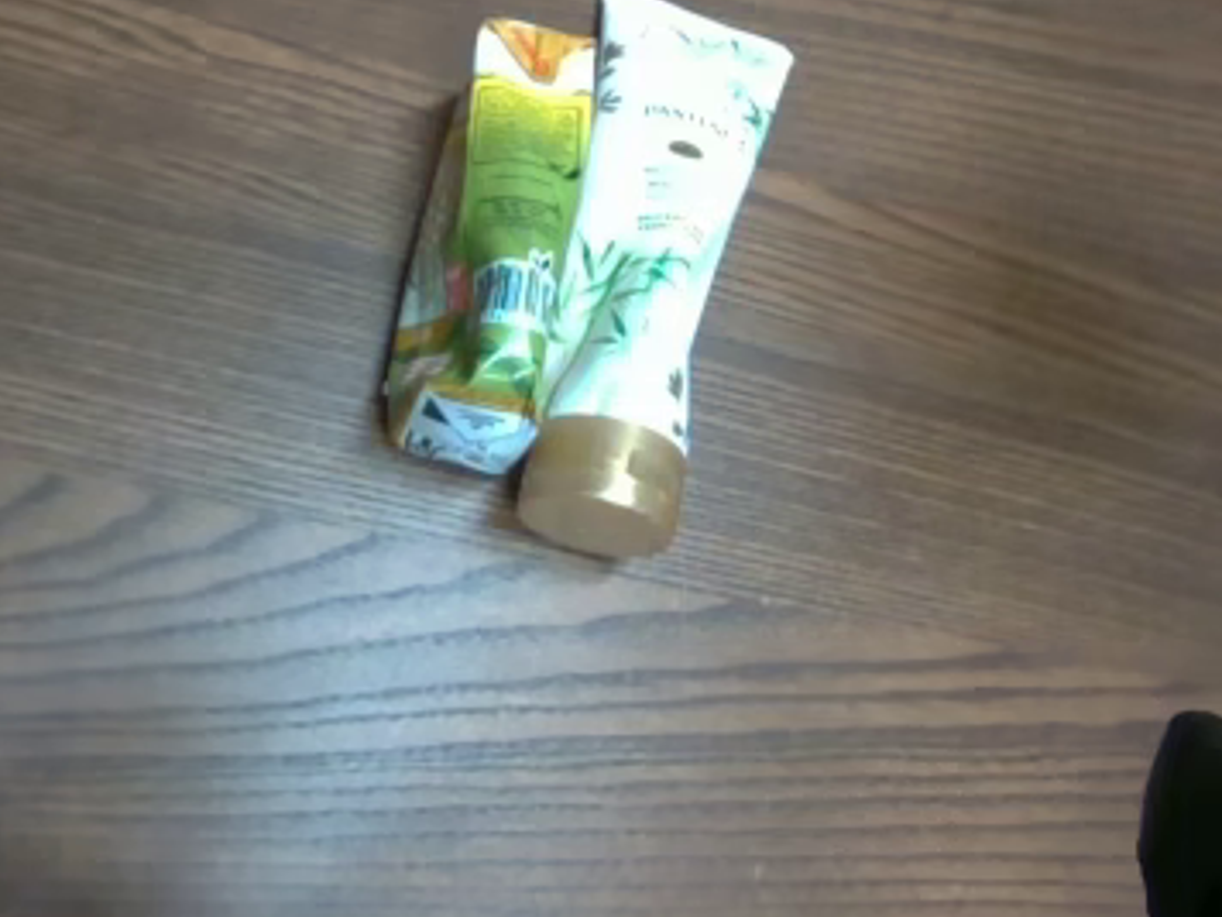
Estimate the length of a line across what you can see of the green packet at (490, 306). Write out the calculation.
Actual size ≈ 14.0 cm
Opposite edges: (459, 464), (546, 29)
Apparent size = √((546 − 459)² + (464 − 29)²) = 444 px
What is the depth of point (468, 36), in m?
0.41
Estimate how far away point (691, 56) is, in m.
0.40
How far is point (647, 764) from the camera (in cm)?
34.4
